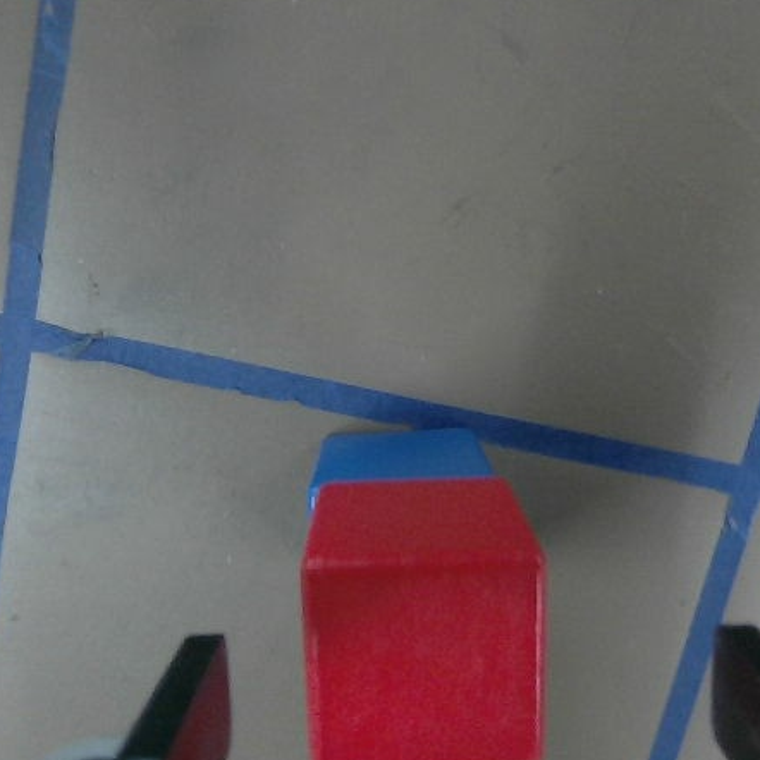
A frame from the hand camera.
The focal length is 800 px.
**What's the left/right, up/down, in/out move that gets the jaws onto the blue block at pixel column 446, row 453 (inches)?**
left: 0.0 / up: 0.9 / forward: 2.8

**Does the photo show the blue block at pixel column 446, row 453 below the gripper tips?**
no

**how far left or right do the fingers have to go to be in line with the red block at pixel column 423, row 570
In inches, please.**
left: 0.3

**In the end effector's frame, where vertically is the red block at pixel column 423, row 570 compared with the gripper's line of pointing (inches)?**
up: 0.6

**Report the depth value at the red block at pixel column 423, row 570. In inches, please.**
6.2

